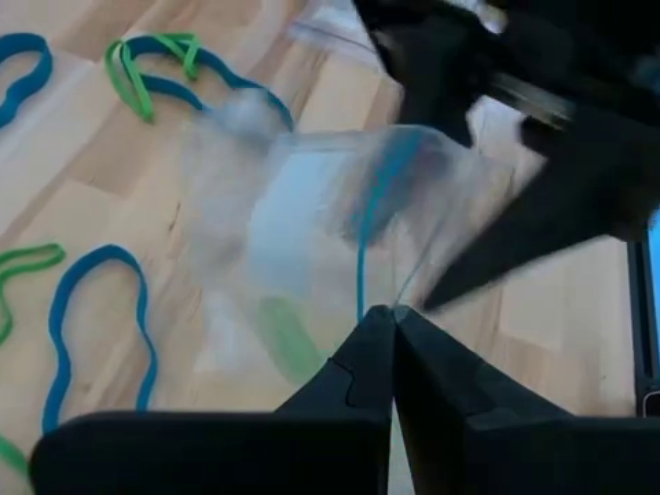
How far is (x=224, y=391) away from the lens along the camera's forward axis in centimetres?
25.0

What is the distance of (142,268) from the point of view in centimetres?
27.8

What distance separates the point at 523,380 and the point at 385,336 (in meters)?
0.236

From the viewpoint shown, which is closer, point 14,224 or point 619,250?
point 14,224

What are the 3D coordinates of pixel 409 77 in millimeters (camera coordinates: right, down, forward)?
(29, -62, 163)

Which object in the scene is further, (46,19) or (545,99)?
(46,19)

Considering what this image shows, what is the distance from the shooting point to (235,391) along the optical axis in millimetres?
251

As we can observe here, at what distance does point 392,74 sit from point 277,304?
15.7 centimetres

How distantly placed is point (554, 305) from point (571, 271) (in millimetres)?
37

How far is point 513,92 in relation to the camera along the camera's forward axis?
0.513ft

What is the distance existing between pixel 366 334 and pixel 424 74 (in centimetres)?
11.2

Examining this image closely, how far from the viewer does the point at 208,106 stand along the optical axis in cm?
35.2

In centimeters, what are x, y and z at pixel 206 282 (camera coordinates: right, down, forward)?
(-7.7, 2.2, 28.1)

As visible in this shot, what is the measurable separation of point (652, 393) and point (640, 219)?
0.671ft

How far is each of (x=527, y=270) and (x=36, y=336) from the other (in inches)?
12.60

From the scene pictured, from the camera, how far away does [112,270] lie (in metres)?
0.275

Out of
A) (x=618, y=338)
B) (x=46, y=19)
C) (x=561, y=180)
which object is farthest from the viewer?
(x=46, y=19)

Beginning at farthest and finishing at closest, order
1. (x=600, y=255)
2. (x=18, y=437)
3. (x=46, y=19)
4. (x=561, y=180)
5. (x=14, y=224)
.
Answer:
(x=46, y=19) > (x=600, y=255) > (x=14, y=224) > (x=18, y=437) > (x=561, y=180)

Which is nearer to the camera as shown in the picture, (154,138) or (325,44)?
(154,138)

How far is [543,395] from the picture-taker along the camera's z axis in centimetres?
27.8

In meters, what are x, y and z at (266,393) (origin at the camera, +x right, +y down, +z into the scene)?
(-0.036, 0.083, 0.253)

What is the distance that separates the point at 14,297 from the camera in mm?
257

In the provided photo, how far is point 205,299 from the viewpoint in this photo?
10.84 inches
